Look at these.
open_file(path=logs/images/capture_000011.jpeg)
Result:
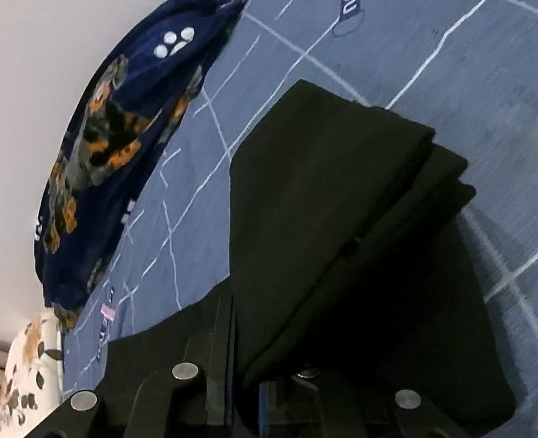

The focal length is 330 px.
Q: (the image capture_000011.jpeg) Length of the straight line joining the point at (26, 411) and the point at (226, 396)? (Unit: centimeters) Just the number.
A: 99.4
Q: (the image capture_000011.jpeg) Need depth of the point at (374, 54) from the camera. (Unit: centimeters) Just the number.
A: 20.2
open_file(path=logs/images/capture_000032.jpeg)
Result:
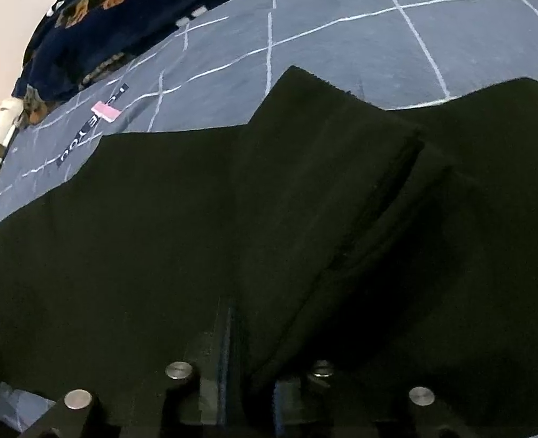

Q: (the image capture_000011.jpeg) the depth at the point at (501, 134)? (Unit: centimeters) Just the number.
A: 12.1
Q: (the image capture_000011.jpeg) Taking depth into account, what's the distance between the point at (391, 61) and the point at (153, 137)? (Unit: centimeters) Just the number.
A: 38.1
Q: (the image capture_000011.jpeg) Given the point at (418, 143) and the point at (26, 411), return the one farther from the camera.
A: point at (26, 411)
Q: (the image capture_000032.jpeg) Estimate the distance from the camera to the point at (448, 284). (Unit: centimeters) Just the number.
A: 10.8
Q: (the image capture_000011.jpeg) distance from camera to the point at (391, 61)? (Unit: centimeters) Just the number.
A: 18.7
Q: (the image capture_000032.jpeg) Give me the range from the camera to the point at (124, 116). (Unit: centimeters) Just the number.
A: 31.1
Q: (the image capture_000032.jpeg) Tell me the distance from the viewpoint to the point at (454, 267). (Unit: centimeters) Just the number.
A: 10.9
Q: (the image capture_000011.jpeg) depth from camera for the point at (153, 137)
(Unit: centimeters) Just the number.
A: 46.8
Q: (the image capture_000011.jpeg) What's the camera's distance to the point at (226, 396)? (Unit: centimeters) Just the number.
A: 7.2
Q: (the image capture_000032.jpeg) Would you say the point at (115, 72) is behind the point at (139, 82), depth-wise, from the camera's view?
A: yes
